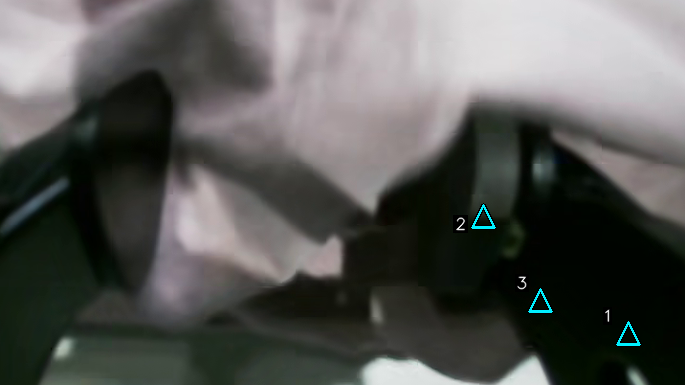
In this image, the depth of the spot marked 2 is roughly 8.1 centimetres.
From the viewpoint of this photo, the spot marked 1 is 6.9 centimetres away.
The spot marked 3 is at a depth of 8.5 centimetres.
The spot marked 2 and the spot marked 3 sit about 1.7 centimetres from each other.
